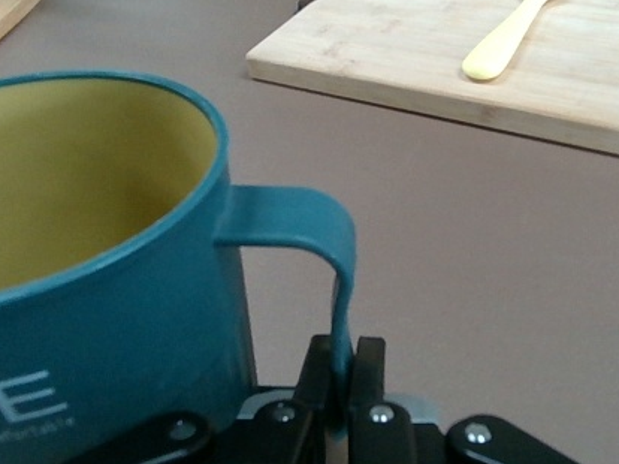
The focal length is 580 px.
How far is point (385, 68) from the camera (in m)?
0.329
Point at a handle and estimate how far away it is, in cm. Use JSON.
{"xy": [263, 216], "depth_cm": 11.9}
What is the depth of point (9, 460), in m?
0.098
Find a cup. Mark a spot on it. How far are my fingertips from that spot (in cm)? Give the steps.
Where the fingertips would meet: at (346, 393), depth ≈ 16.4 cm
Cup: at (74, 219), depth ≈ 14.8 cm
Forward = object depth − fingertip depth = 14.8 − 16.4 = -1.6 cm
Right of the fingertips ≈ -6.9 cm
Down from the fingertips ≈ -5.1 cm
Straight-line distance = √(forward² + right² + down²) = √((-1.6)² + (-6.9)² + (-5.1)²) = 8.7 cm
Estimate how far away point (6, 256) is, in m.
0.141
